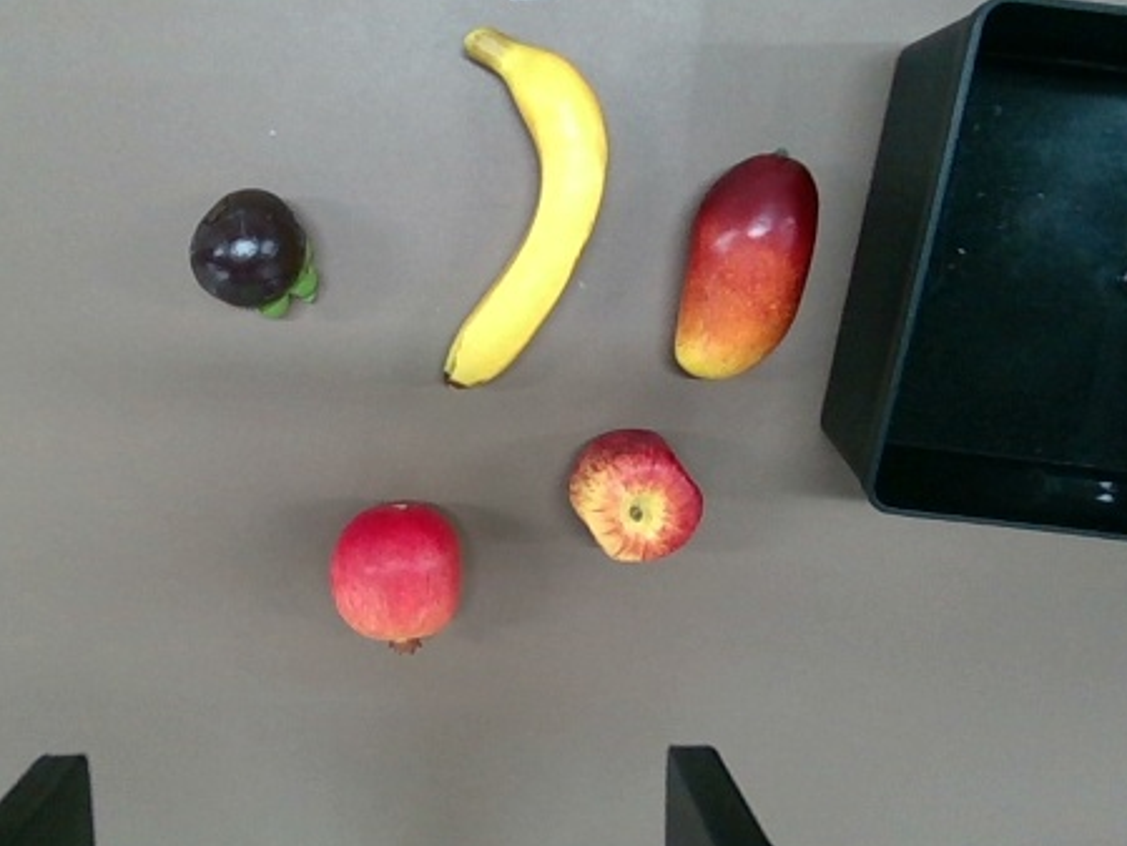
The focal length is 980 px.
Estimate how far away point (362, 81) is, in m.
0.52
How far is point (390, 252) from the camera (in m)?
0.55
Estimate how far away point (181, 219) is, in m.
0.55
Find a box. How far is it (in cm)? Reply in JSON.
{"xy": [1037, 367], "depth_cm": 55.1}
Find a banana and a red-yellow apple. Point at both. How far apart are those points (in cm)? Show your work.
Banana: pixel (558, 106), depth: about 49.4 cm
Red-yellow apple: pixel (636, 500), depth: about 51.6 cm
Difference across the image: about 20.7 cm
Depth difference = 51.6 - 49.4 = 2.2 cm
Total distance = sqrt(difference across the image^2 + depth difference^2) = sqrt(20.7^2 + 2.2^2) = 20.8 cm
